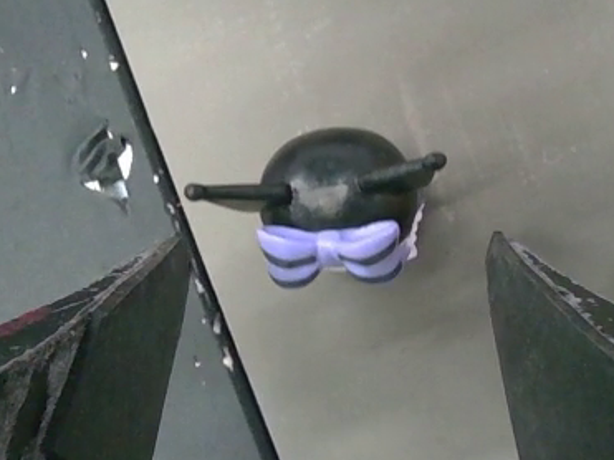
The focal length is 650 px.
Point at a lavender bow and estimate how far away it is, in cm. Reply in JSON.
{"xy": [371, 250], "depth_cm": 13.0}
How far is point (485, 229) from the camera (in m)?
0.178
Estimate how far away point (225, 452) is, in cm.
17.8
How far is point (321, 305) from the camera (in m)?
0.181
